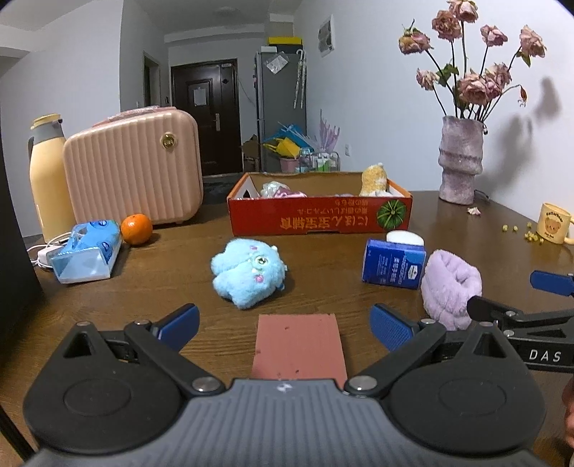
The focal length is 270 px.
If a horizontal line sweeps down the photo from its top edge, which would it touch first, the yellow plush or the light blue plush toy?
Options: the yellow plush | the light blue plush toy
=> the yellow plush
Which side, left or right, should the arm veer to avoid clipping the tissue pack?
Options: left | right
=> right
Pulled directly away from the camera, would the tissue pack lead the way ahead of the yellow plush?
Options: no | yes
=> no
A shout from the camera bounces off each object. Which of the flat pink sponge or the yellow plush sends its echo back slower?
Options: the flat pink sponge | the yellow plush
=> the yellow plush
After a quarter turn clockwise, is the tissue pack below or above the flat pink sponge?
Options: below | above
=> above
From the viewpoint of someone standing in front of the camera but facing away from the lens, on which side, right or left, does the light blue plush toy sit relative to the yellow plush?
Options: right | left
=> left
